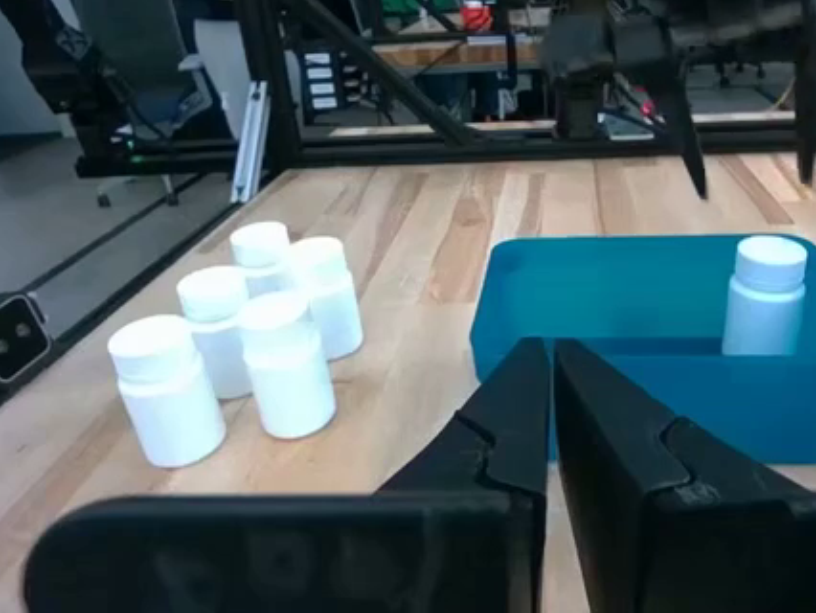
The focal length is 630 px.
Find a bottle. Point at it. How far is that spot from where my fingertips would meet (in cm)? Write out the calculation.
Where the fingertips would meet: pixel (562, 372), depth ≈ 10.9 cm
Bottle: pixel (770, 257), depth ≈ 34.1 cm
Forward = object depth - fingertip depth = 34.1 - 10.9 = 23.2 cm
Right of the fingertips ≈ 13.6 cm
Down from the fingertips ≈ -2.3 cm
Straight-line distance = √(forward² + right² + down²) = √(23.2² + 13.6² + (-2.3)²) = 27.0 cm
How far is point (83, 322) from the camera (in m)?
0.461
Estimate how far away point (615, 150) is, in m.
0.739
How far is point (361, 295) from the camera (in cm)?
48.0
